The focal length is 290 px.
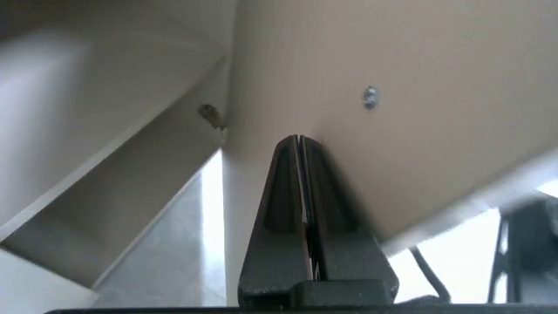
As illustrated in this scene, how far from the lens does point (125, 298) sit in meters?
0.47

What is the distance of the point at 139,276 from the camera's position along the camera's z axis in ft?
1.60

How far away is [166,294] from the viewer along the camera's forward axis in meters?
0.48

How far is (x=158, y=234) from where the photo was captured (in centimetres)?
53.5

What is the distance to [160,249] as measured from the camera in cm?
52.0

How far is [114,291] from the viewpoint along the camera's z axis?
466 millimetres

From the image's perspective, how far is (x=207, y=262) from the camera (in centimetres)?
53.3
